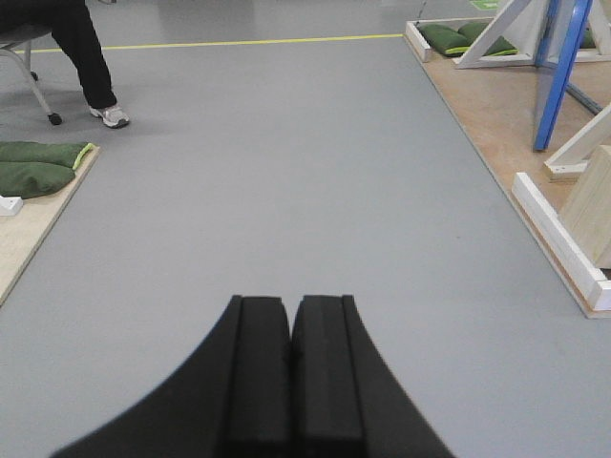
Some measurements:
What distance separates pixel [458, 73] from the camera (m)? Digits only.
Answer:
2.495
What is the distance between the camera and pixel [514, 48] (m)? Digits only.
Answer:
2.628
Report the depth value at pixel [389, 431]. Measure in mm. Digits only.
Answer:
93
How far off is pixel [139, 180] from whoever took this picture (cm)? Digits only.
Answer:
184.1
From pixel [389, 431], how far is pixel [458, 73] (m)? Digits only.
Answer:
2.655
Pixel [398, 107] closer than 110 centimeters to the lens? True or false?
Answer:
False
